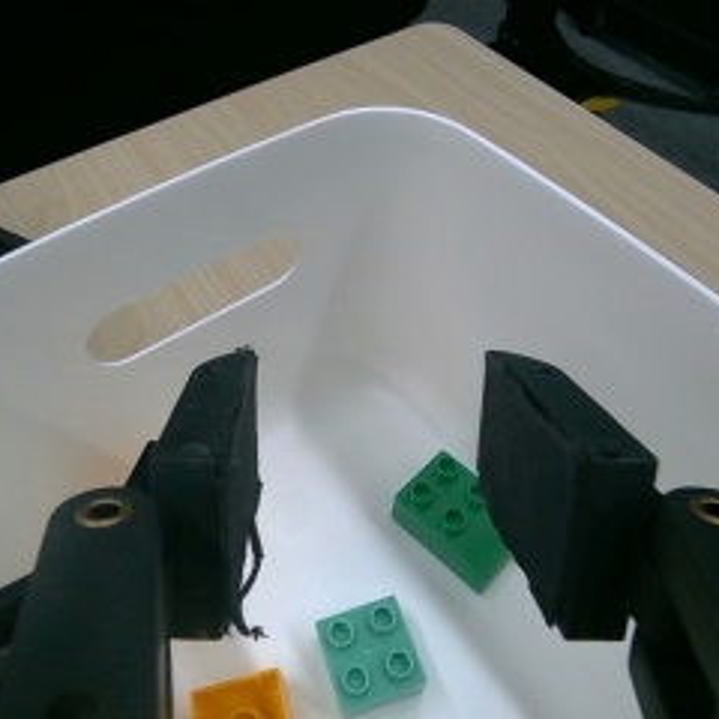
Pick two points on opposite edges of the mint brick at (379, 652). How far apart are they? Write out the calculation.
Actual span ≈ 3.0 cm
Edge pixels: (331, 669), (410, 643)
Apparent span = √((410 - 331)² + (669 - 643)²) = 83 px
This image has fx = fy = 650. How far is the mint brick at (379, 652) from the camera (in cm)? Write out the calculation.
Distance = focal length × actual span / apparent span = 650 × 3.0 / 83 = 23.5 cm
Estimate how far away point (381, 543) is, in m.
0.272
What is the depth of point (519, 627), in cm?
25.0
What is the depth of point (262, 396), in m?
0.289
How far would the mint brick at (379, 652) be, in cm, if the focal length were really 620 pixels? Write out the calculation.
Distance = focal length × actual span / apparent span = 620 × 3.0 / 83 = 22.4 cm
